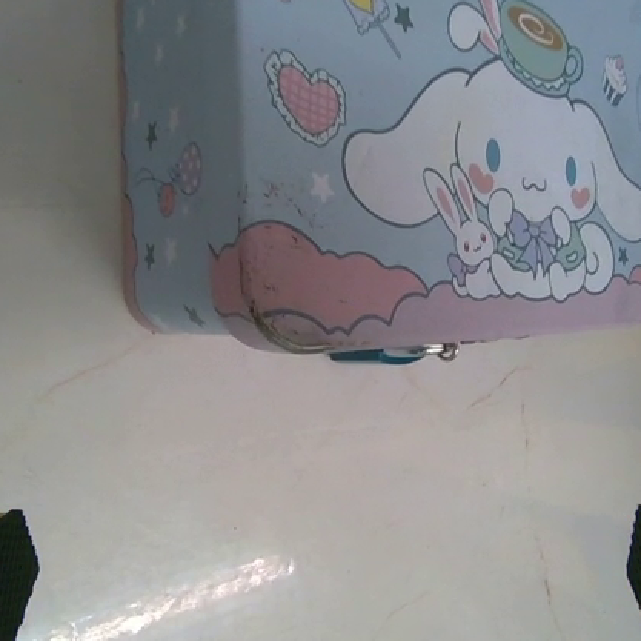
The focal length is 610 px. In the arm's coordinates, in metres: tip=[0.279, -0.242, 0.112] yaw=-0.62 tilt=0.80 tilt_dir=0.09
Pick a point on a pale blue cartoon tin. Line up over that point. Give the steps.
Pale blue cartoon tin: pixel (225, 42)
Spot straight below the gripper: (117, 454)
Offset right in the picture ~ -0.004 m
Offset up in the picture ~ 0.087 m
Picture right, in the arm's axes = (cos(yaw), sin(yaw)) = (cos(-0.62), sin(-0.62)) = (0.814, -0.581)
Picture up, in the arm's axes = (-sin(yaw), cos(yaw)) = (0.581, 0.814)
Move = offset right * picture right + offset up * picture up = -0.004 * (0.814, -0.581) + 0.087 * (0.581, 0.814) = (0.047, 0.073) m
Target = tip + move = (0.279, -0.242) + (0.047, 0.073) = (0.326, -0.169) m
Length of the move = sqrt(0.047**2 + 0.073**2) = 0.087 m
Lined up before the move (within 0.02 m)? 0.087 >= 0.02, so no
